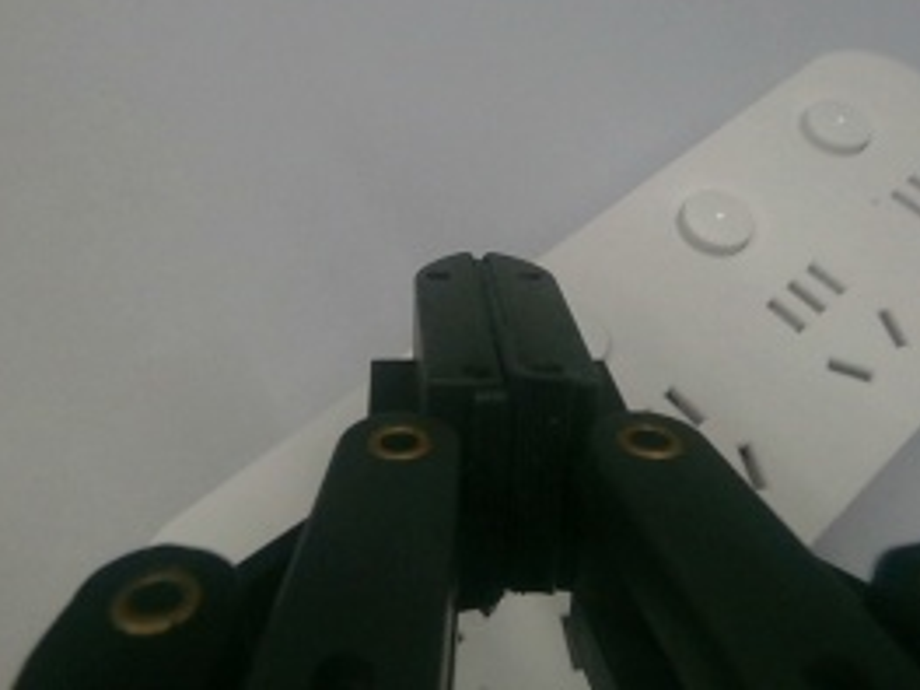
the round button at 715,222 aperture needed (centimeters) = 1.4
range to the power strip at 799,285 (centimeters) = 14.5
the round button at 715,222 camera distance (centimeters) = 15.1
